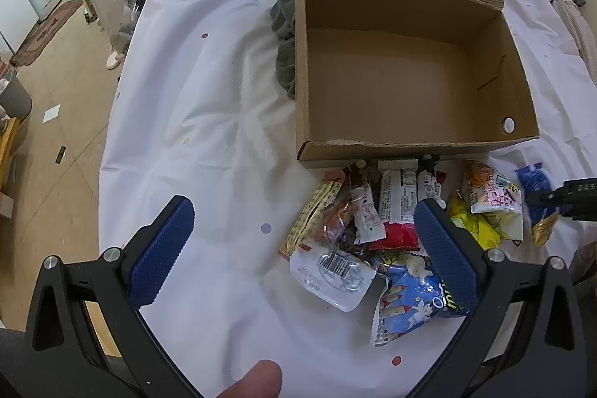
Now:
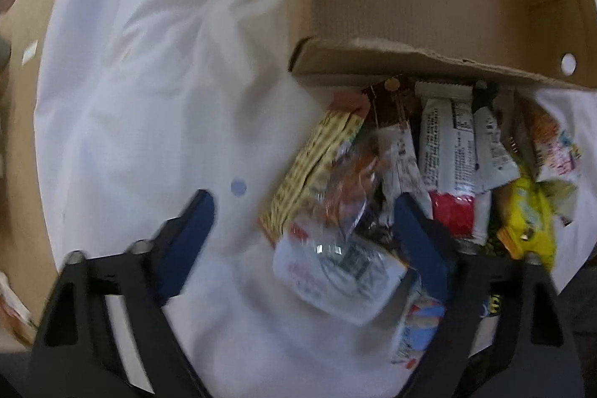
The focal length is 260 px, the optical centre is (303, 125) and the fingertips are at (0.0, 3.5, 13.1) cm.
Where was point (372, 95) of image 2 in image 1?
[349, 171]
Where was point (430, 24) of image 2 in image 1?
[391, 120]
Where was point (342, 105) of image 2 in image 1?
[330, 178]
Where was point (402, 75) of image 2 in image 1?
[368, 157]
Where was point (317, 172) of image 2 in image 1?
[315, 214]
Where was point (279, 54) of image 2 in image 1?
[291, 149]
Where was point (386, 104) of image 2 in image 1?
[356, 175]
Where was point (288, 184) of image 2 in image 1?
[298, 224]
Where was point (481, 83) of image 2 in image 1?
[427, 156]
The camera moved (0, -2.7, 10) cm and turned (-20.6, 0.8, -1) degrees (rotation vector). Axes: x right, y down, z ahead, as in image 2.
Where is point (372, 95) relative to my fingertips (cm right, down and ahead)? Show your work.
Same point in image 1: (349, 171)
Lens distortion: small
Corrected for the turn = (349, 171) rotated by (20.6, -0.8, 1) degrees = (345, 77)
Shift in x = 345 - 372 = -27 px
Pixels from centre = 345 - 303 = 42 px
Depth = (focal length * move right - pixels from centre * move ahead) / shift = (260 * 0 - 42 * 10) / (-27) = (0 - 420) / (-27) = -420 / (-27) = 15.6 cm
Right of the camera ≈ 4.3 cm
Down from the camera ≈ -1.9 cm
Offset = (right, down, depth) - fingertips = (4.3, -1.9, 15.6) - (0.0, 3.5, 13.1) = (4.3, -5.4, 2.5) cm
Would closing now pinch that exact spot? no
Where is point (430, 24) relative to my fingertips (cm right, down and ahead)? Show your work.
Same point in image 1: (391, 120)
Lens distortion: too large to triangulate
Depth ≈ 17.6 cm
Right of the camera ≈ 10.0 cm
Down from the camera ≈ -8.0 cm
Offset = (right, down, depth) - fingertips = (10.0, -8.0, 17.6) - (0.0, 3.5, 13.1) = (10.0, -11.5, 4.5) cm
Would closing now pinch that exact spot? no
